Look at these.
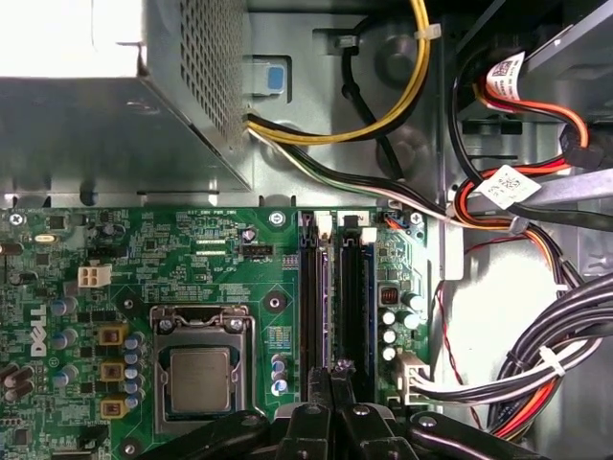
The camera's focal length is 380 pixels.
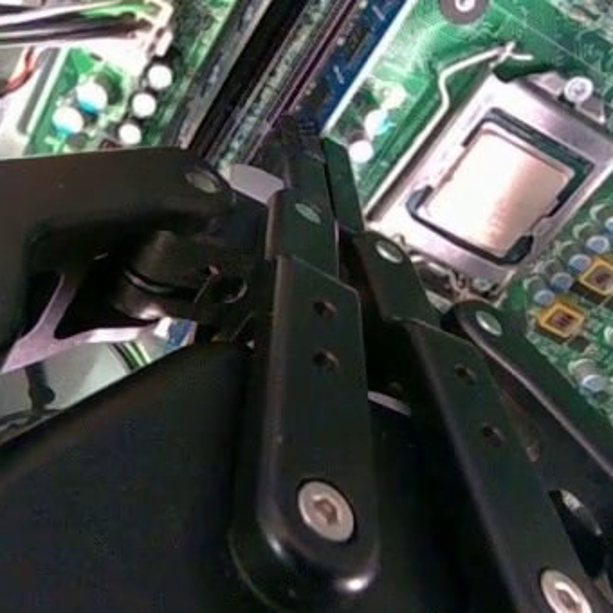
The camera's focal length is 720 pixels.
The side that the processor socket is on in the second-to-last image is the left.
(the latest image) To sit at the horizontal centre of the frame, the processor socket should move left.
